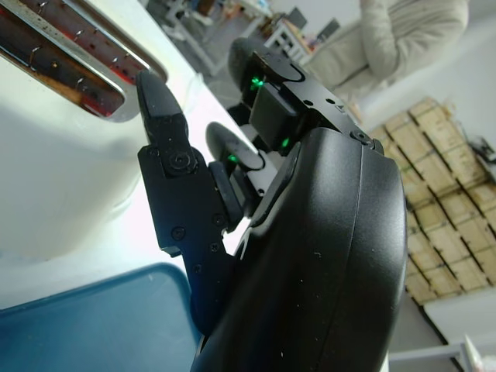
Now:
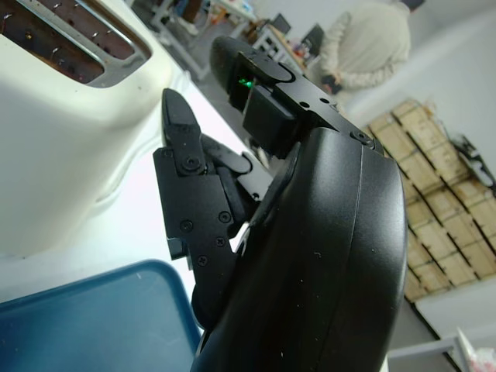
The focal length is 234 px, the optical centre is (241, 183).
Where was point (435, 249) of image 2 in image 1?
[448, 253]
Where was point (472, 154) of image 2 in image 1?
[490, 157]
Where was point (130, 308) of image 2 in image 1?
[142, 308]
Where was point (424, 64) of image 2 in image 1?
[444, 62]
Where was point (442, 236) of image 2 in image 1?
[455, 240]
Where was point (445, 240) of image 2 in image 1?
[458, 244]
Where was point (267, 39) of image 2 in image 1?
[282, 34]
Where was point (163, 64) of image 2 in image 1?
[177, 87]
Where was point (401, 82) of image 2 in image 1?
[419, 80]
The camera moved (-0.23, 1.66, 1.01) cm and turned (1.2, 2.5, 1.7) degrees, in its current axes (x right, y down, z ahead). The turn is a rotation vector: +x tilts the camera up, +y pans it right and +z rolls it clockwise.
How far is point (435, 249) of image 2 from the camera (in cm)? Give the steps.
Same point in image 1: (448, 253)
Lens distortion: small
Corrected for the turn = (448, 253) rotated by (-1.2, -2.5, -1.7) degrees = (434, 250)
Shift in x = 434 - 435 = -1 px, too small to triangulate
Depth ~ 264.6 cm
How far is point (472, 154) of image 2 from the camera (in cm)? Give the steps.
Same point in image 1: (490, 157)
Lens distortion: too large to triangulate
Depth ~ 250.0 cm
